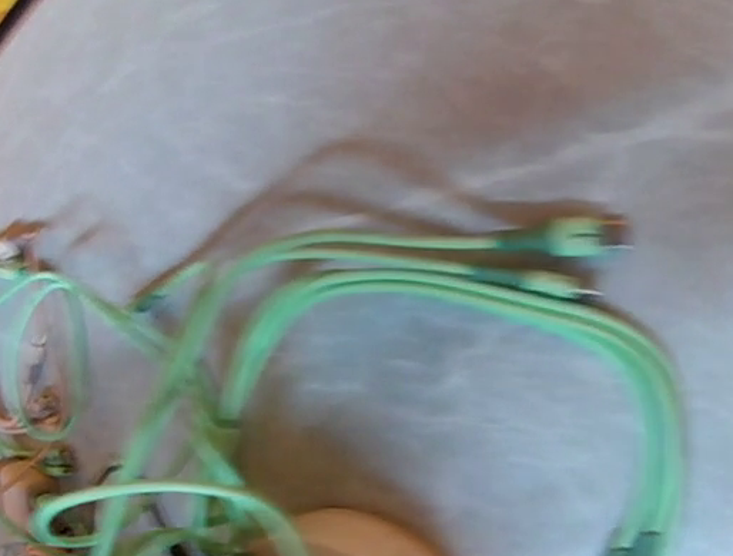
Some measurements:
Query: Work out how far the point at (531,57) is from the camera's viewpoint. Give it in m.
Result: 0.17
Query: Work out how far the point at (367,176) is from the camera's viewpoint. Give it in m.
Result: 0.20
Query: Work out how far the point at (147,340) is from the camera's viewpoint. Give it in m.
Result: 0.26
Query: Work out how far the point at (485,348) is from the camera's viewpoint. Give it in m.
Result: 0.18
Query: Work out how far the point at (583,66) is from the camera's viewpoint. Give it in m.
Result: 0.16
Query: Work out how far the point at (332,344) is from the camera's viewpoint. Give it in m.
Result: 0.21
